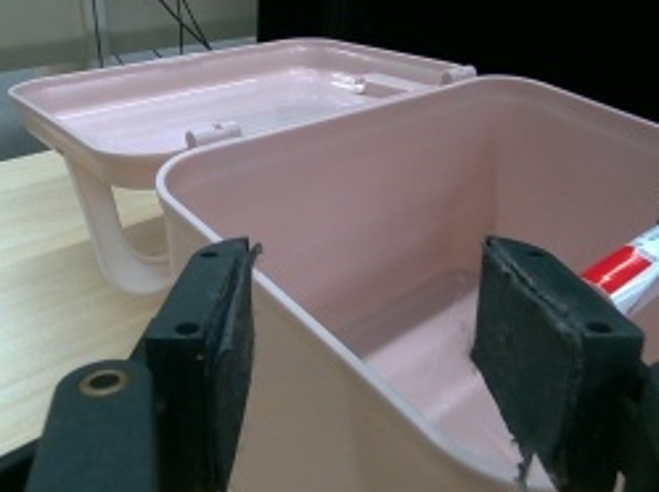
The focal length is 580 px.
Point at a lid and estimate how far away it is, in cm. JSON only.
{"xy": [120, 115], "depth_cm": 32.2}
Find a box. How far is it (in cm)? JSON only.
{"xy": [371, 189], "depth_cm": 27.2}
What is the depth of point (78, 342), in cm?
29.1
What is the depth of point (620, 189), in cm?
27.7
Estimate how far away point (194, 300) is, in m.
0.080
